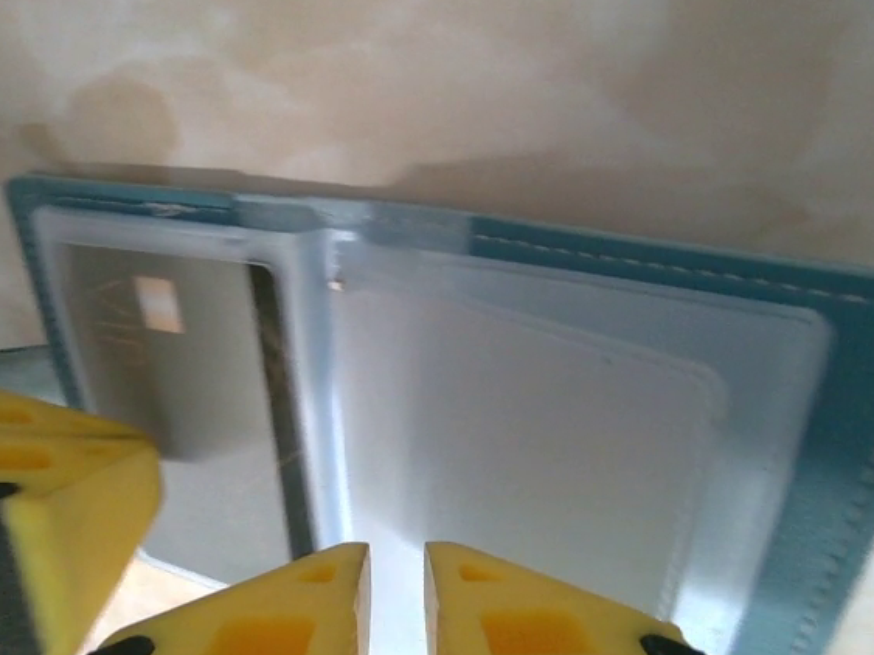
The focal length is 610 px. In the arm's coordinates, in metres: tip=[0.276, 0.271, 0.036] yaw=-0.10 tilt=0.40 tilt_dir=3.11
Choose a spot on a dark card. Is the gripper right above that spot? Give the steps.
Dark card: pixel (193, 373)
Where the gripper would land: (451, 468)
Error right in the image ≈ -0.053 m
Error up in the image ≈ 0.013 m
Image right, in the arm's axes = (cos(yaw), sin(yaw)) = (cos(-0.10), sin(-0.10)) = (0.995, -0.100)
Image up, in the arm's axes = (-sin(yaw), cos(yaw)) = (0.100, 0.995)
Move = error right × image right + error up × image up = -0.053 × (0.995, -0.100) + 0.013 × (0.100, 0.995) = (-0.051, 0.018) m
Target = tip + move = (0.276, 0.271) + (-0.051, 0.018) = (0.225, 0.289) m
Length of the move = √((-0.051)² + 0.018²) = 0.054 m
Lined up (within 0.02 m)? 0.054 ≥ 0.02, so no
